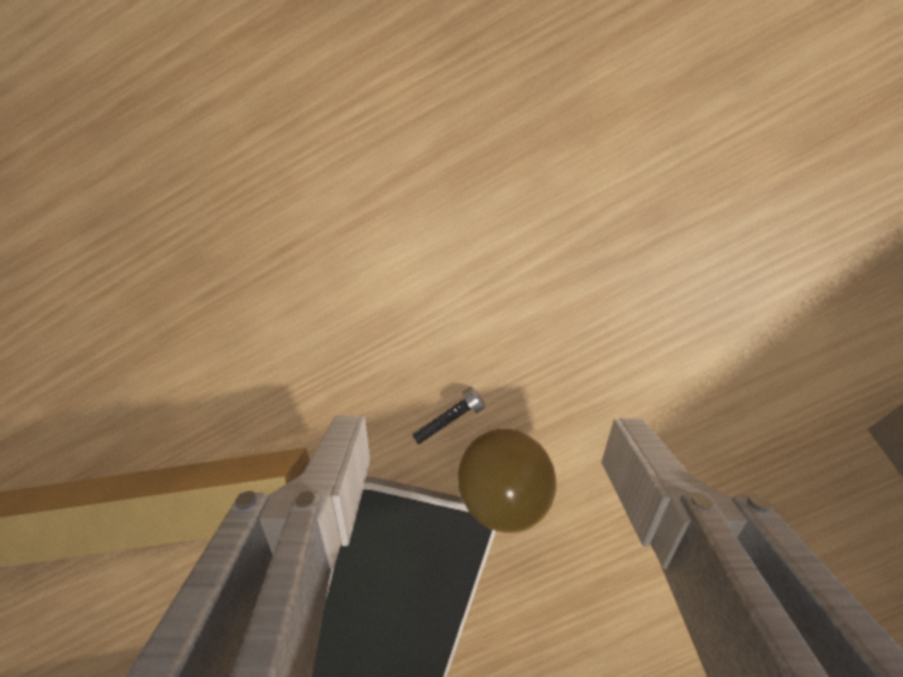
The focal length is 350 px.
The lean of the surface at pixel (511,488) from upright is 66°.
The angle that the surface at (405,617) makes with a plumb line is 90°.
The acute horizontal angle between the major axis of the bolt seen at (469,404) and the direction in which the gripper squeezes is 36°.
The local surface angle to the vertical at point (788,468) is 90°.
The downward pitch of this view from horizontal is 78°.
